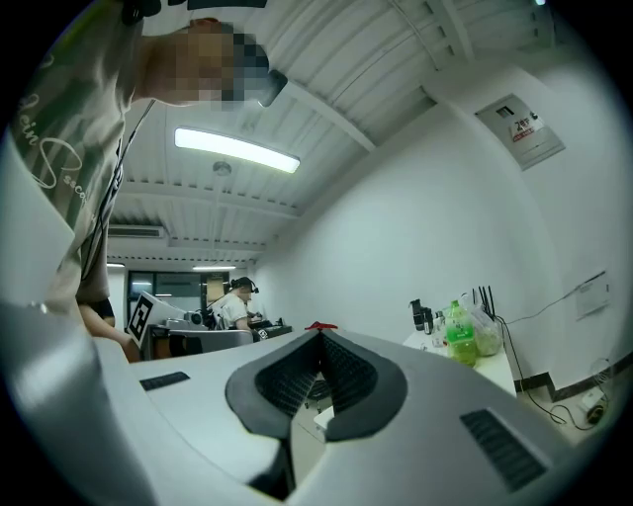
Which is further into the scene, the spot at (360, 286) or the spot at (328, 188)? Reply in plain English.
I think the spot at (328, 188).
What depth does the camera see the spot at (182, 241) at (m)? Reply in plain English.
The depth is 2.77 m.
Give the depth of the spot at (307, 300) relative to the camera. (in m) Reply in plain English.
Somewhere near 2.42 m.
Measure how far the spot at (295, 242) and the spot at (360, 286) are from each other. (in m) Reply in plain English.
roughly 1.56 m
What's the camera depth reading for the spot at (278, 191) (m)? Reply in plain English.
2.23 m.
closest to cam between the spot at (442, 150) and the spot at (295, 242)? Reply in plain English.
the spot at (442, 150)
